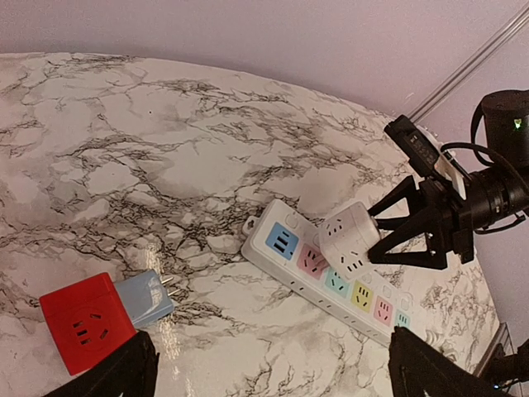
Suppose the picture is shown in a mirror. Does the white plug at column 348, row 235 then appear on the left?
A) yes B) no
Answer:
A
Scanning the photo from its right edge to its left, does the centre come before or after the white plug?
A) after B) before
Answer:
A
